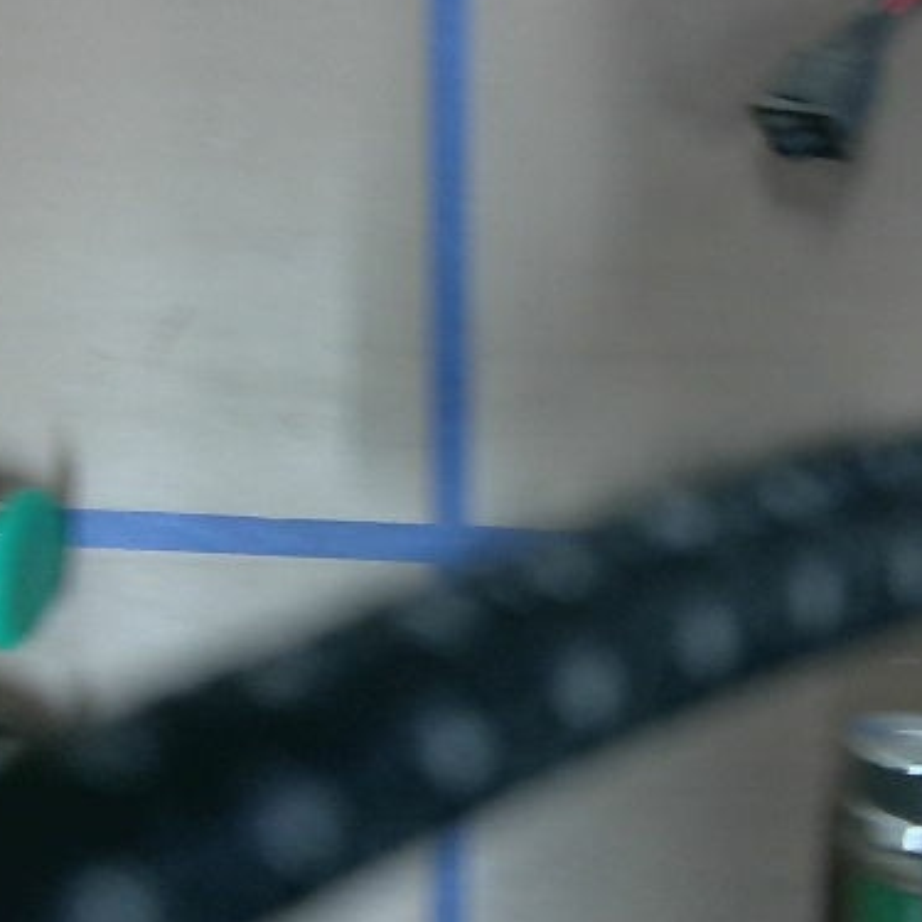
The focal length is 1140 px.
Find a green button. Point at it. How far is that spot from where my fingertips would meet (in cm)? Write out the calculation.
Where the fingertips would meet: at (569, 806), depth: about 16.0 cm
Green button: at (18, 559), depth: about 26.4 cm
Ahead = object depth - fingertip depth = 26.4 - 16.0 = 10.4 cm
Right of the fingertips: about -11.9 cm
Down from the fingertips: about -2.0 cm
Total distance = sqrt(ahead^2 + right^2 + down^2) = sqrt(10.4^2 + (-11.9)^2 + (-2.0)^2) = 15.9 cm
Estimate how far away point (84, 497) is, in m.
0.289
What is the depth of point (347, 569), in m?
0.291
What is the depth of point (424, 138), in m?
0.277
